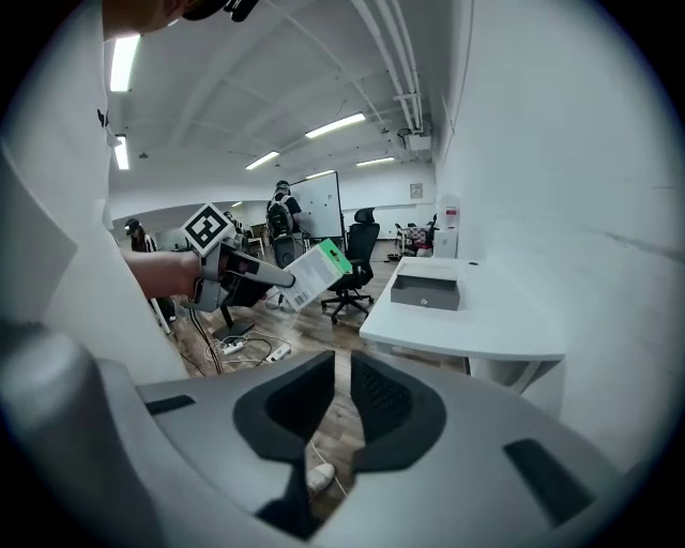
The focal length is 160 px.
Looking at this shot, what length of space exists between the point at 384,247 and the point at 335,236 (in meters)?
3.305

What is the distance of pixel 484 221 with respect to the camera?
2.989 feet

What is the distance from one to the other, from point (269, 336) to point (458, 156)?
294.0 cm

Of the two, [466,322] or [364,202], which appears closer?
[466,322]

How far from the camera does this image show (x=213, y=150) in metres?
3.006

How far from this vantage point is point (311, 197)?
223.0cm

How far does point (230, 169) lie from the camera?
392.0 centimetres

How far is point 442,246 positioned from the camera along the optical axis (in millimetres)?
1927

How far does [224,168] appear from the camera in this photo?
3.754 m

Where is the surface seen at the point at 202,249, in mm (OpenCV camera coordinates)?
(-196, -31, 185)

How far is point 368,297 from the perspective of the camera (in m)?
2.037

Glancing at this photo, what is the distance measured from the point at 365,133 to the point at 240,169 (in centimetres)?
396.1

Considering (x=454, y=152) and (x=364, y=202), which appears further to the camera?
(x=364, y=202)

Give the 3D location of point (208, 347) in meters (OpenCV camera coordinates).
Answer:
(-1.445, 0.807, 1.348)

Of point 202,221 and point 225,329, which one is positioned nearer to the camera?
point 202,221

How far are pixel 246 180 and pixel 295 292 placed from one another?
6043 millimetres

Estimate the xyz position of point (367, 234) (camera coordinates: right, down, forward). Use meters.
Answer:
(0.270, -0.407, 1.727)

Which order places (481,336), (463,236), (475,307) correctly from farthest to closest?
(463,236), (475,307), (481,336)

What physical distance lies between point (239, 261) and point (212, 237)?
0.053 metres

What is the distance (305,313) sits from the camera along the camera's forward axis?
6.409 feet

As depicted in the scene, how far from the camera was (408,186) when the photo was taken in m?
5.311

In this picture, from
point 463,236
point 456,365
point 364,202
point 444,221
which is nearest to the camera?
point 456,365

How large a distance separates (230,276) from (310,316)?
1.740m
